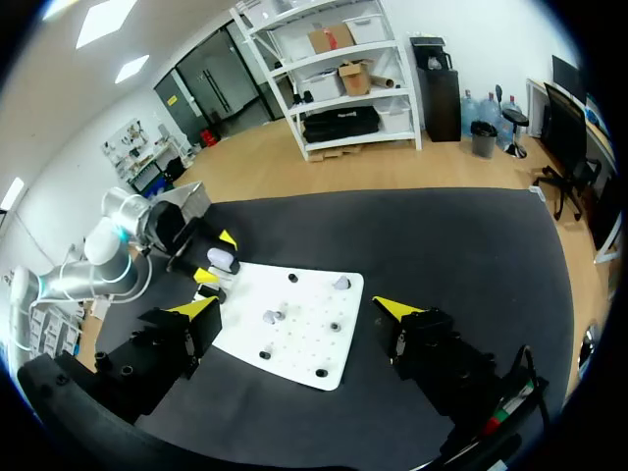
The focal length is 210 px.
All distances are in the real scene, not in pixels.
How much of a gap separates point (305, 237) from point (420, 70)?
1.967m

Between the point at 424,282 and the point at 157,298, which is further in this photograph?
the point at 157,298

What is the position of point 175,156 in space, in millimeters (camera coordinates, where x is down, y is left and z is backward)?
(-1648, 2893, -3903)

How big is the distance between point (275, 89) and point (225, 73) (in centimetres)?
259.3

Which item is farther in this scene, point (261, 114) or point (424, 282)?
point (261, 114)

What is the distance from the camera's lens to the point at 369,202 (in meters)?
0.361

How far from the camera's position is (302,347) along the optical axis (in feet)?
0.761

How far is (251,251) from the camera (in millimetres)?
392

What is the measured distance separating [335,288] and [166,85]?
5239 mm

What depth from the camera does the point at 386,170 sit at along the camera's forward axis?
5.122 feet

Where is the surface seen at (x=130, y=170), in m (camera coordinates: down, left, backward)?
(-1.144, 3.363, -2.908)

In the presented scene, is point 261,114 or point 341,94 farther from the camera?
point 261,114

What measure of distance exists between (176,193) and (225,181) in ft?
6.741

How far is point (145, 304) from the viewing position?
1.329ft

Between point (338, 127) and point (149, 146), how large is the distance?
3.932 metres

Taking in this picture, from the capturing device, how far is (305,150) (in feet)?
6.634

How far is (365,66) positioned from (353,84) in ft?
0.808

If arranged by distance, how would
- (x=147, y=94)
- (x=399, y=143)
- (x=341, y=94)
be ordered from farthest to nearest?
(x=147, y=94), (x=399, y=143), (x=341, y=94)

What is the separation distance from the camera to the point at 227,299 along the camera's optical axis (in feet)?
1.068

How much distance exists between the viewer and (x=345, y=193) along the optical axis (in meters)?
0.400

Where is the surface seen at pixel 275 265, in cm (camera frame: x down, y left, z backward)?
(6.2, 4.5, -34.7)

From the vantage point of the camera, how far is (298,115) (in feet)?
6.227

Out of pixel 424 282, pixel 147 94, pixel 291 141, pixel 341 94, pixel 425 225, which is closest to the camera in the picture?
pixel 424 282
